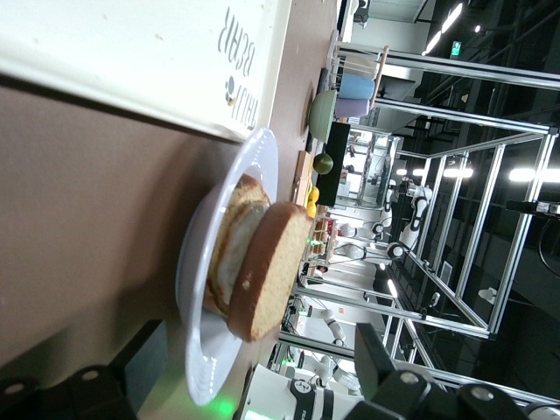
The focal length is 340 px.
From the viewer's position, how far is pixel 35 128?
0.341ft

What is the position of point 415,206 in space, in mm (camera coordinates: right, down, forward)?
(948, -49, 2423)

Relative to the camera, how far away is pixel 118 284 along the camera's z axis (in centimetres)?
16.7

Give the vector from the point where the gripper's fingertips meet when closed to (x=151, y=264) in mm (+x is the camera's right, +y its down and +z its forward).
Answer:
(-66, -33, 33)

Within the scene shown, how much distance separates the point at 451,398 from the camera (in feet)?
0.344

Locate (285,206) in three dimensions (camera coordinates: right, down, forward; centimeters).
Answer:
(0.2, -0.6, 25.1)

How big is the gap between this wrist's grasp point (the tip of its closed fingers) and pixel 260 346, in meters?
0.727

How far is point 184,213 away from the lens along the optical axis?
0.228 metres

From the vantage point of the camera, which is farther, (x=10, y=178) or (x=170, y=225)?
(x=170, y=225)

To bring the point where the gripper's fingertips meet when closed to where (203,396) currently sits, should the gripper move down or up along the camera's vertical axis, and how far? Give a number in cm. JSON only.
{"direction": "down", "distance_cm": 6.7}

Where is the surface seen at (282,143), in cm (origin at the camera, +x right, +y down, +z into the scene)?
(-0.1, -11.7, 56.2)

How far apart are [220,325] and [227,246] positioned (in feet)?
0.317

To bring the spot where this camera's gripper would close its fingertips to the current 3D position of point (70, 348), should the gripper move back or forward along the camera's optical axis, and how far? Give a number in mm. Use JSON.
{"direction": "back", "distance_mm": 23}

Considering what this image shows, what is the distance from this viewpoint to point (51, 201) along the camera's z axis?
0.115 metres

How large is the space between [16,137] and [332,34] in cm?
106.2

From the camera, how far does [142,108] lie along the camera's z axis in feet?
0.477

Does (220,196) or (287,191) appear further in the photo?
(287,191)

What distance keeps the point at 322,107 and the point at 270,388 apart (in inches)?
25.91

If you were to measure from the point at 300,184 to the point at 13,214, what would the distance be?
0.778 meters

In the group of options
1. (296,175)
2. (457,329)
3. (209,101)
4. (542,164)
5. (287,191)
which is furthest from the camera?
(457,329)

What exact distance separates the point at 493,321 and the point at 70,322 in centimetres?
222.5

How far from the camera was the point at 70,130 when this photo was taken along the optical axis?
0.386 ft

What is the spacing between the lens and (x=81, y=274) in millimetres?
138

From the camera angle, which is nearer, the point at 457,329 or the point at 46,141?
the point at 46,141

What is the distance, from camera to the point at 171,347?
257 mm

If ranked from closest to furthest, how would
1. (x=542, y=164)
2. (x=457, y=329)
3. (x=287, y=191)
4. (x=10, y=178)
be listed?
1. (x=10, y=178)
2. (x=287, y=191)
3. (x=542, y=164)
4. (x=457, y=329)

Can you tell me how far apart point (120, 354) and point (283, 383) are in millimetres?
708
